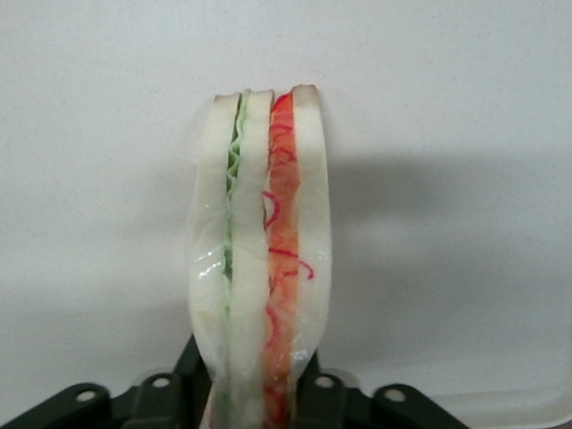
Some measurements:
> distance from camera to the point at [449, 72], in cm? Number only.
18.3
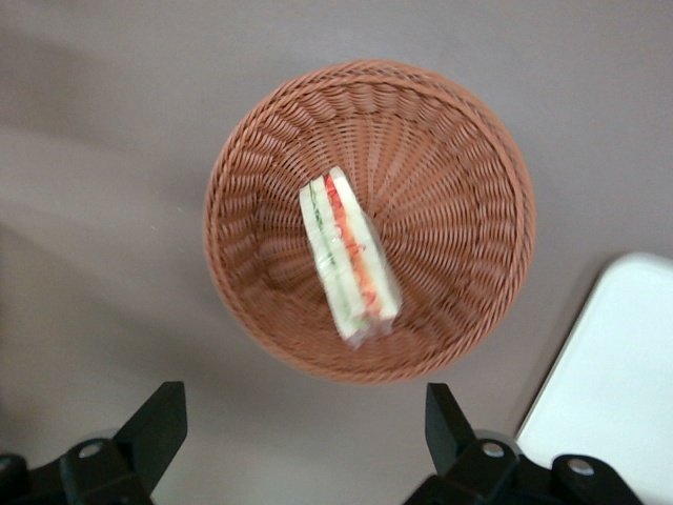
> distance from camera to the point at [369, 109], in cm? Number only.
37.0
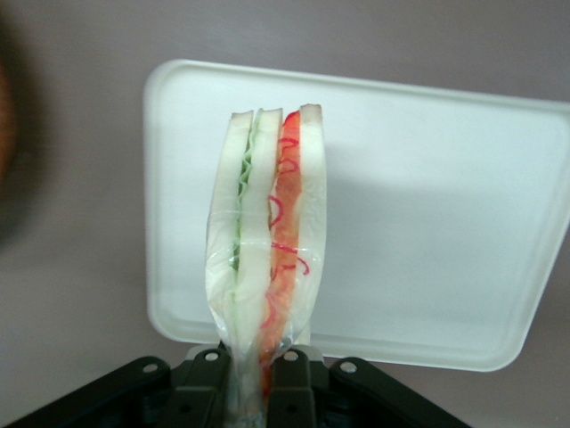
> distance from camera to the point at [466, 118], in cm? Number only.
29.1
